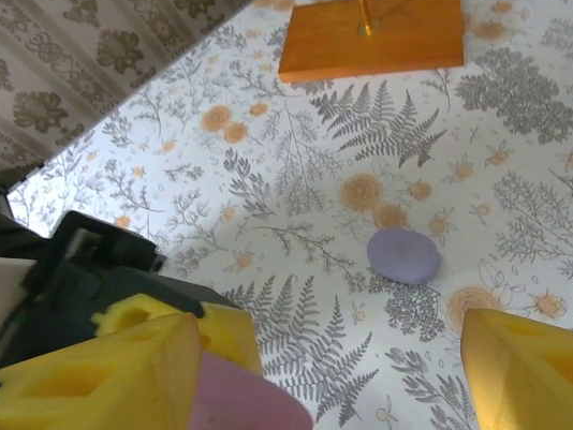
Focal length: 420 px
Should the TCP slide left or right to align with the closed lavender case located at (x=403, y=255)?
Right, judging by the image.
left/right distance from the fingertips to the case lid
In millimetres, please.
Something like 24 millimeters to the left.
To aim the TCP right at the case lid, is that up or down in the image?
I'd say down.
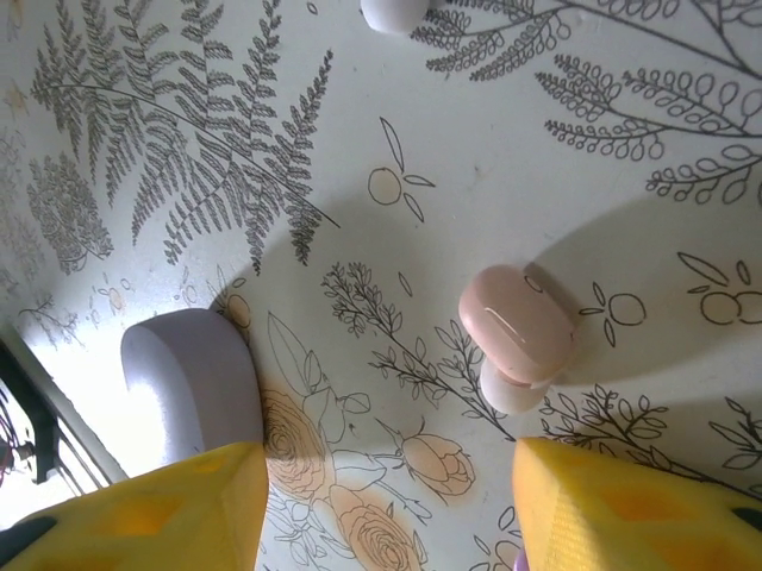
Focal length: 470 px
Should the TCP slide left or right to align with the lilac case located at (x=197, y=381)?
Left, judging by the image.
left/right distance from the fingertips to the earbud
In millimetres, please.
Something like 22 millimeters to the right.
To aim the TCP right at the earbud, is that up or down in the image?
I'd say up.
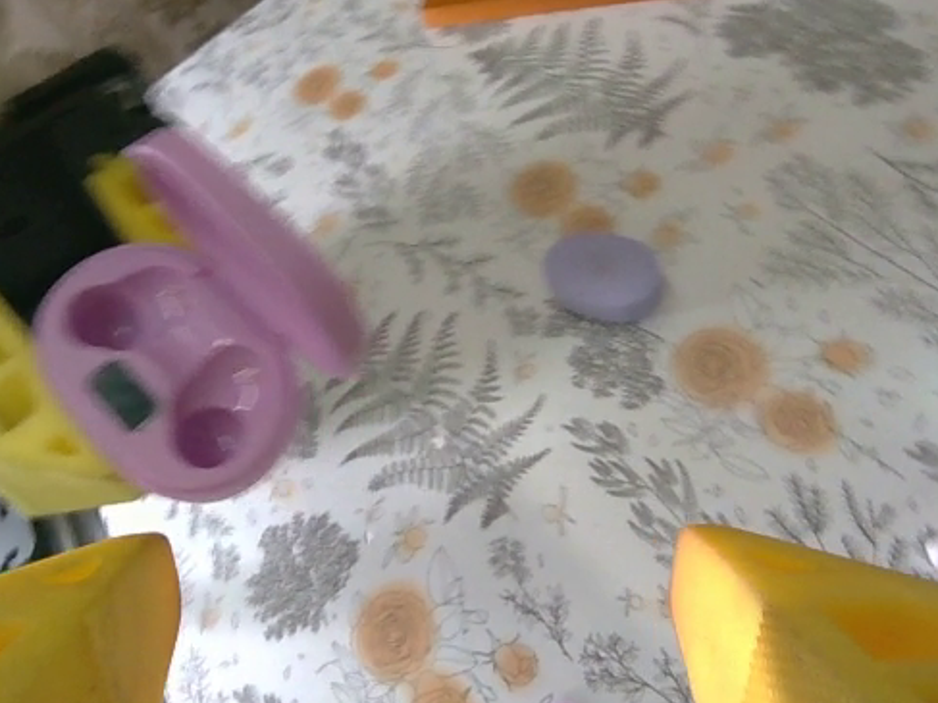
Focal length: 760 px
Should the TCP slide left or right to align with the rounded lilac plastic charging case located at (x=180, y=368)?
Left, judging by the image.
left/right distance from the fingertips to the closed lilac disc-shaped case located at (x=603, y=278)
In millimetres, please.
Something like 93 millimeters to the right.
